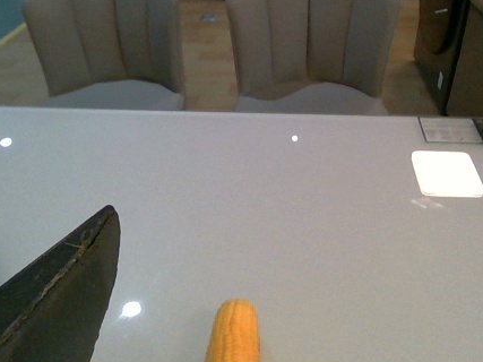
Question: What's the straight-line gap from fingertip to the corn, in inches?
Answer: 12.4

